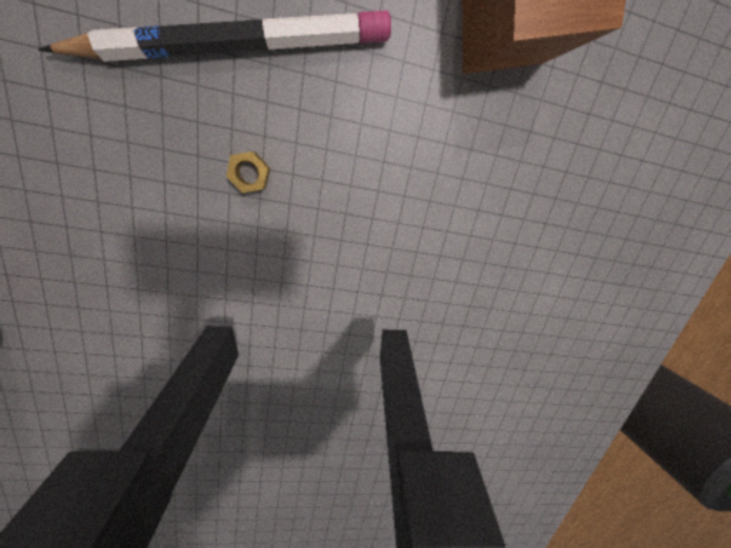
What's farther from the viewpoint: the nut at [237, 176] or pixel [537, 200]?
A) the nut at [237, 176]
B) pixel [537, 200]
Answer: B)
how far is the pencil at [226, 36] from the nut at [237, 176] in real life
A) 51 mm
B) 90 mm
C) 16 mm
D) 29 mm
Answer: A)
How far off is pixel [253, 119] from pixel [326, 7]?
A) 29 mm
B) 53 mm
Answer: B)
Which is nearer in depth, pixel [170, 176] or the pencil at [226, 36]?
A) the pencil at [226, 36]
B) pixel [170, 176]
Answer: A)
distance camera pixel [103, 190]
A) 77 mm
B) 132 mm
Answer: B)
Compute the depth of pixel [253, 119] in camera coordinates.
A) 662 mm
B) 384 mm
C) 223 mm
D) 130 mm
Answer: D)
